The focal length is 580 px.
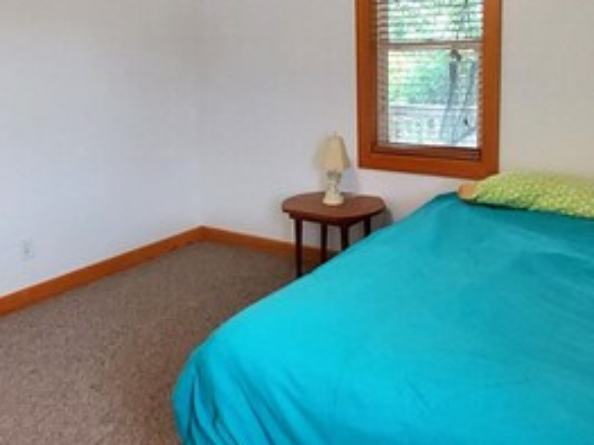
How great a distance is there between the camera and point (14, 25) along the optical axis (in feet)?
9.62

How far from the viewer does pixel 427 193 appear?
10.8 feet

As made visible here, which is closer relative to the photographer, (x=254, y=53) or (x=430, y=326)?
(x=430, y=326)

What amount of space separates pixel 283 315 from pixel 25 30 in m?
2.33

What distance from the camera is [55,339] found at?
287 centimetres

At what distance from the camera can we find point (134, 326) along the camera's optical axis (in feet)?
9.75

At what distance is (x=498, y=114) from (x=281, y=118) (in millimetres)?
1405

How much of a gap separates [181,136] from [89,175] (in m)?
0.77

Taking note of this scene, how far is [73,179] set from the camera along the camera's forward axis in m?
3.40

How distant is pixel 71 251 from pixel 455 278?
2.44 meters

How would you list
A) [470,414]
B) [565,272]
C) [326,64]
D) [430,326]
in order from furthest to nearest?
1. [326,64]
2. [565,272]
3. [430,326]
4. [470,414]

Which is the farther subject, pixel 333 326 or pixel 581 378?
pixel 333 326

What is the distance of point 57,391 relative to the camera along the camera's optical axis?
245 centimetres

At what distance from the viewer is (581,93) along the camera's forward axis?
269 cm

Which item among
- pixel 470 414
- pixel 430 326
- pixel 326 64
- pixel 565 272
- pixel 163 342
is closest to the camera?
pixel 470 414

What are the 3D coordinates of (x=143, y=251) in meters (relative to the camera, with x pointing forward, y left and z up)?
(3.90, 1.02, -0.16)

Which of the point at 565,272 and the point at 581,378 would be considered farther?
the point at 565,272

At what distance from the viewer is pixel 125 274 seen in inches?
145

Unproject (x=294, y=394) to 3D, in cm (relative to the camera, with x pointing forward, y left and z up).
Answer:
(139, 0, -38)

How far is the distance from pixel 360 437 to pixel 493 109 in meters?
2.13

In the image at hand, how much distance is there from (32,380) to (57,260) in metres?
1.02

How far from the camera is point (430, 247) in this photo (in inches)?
85.4

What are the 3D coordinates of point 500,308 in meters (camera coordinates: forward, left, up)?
(1.66, -0.57, -0.23)
